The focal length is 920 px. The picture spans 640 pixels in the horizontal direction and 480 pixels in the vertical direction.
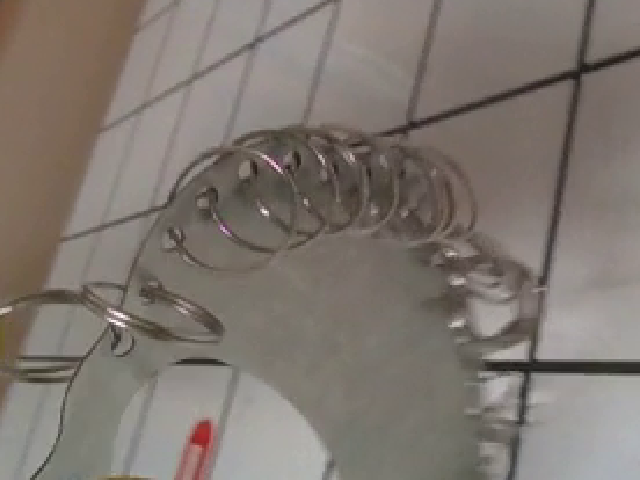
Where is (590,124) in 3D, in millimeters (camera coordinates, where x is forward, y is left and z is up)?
(284, -86, 37)

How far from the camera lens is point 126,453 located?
1.718 ft

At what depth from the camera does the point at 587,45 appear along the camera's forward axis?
0.972 ft

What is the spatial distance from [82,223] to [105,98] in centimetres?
16.7

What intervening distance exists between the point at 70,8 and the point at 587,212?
73.2cm

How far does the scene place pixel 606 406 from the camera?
240 mm

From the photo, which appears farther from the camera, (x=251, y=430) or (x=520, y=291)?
(x=251, y=430)

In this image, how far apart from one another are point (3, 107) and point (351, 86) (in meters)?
0.509

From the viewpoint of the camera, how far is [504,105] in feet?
1.077

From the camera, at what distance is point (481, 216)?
1.041 feet

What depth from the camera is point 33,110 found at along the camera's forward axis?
86.9 cm

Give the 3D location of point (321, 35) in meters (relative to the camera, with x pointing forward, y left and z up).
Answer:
(0.496, -0.001, 0.110)

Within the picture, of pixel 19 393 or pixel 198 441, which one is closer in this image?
pixel 198 441

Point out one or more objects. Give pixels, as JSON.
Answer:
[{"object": "keyring", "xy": [369, 386]}]

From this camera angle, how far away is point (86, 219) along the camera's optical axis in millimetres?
773

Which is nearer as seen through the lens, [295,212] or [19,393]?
[295,212]

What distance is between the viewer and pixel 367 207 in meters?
0.175

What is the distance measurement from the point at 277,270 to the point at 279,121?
1.092 ft
